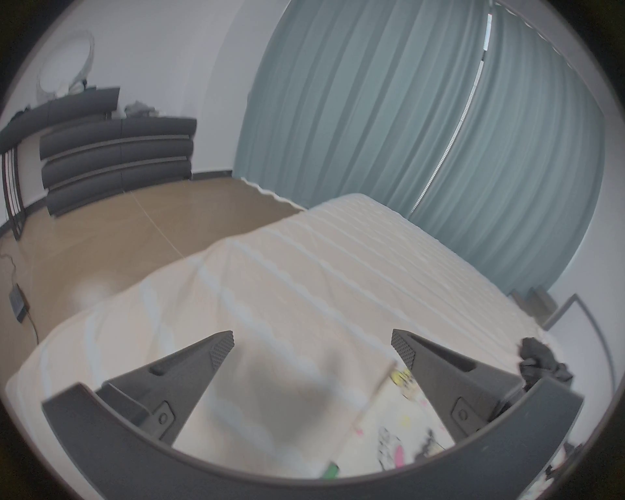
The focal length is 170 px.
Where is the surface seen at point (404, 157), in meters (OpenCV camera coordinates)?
(0.617, -0.615, 0.956)

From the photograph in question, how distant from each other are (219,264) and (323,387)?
18.3cm

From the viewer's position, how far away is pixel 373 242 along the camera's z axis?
0.432 meters

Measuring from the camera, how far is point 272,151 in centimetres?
138.2

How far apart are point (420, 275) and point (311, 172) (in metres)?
1.221

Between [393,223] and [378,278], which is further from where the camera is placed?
[393,223]

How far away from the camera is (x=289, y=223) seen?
358mm

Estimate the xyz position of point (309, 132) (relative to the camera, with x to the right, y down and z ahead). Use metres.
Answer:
(-0.019, -0.942, 1.191)

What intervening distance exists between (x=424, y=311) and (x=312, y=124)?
1.436 meters

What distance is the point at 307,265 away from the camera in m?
0.262

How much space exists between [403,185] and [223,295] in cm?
122.0

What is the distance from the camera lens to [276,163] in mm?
1433

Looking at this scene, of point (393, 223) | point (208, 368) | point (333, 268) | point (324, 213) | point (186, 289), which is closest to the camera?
point (208, 368)

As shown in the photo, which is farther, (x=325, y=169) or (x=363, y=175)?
(x=325, y=169)

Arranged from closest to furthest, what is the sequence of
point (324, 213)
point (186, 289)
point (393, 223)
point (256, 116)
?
point (186, 289) → point (324, 213) → point (393, 223) → point (256, 116)

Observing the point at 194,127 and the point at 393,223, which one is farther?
the point at 194,127

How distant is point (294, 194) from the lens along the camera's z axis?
1497 mm

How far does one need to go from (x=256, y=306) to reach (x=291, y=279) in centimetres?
6.7

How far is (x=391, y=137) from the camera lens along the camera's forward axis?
0.939 meters

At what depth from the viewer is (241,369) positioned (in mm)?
118

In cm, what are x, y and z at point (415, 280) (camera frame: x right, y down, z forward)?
(24.0, 7.0, 34.9)

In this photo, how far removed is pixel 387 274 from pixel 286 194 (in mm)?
1400

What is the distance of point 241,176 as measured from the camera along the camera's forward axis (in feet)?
5.368
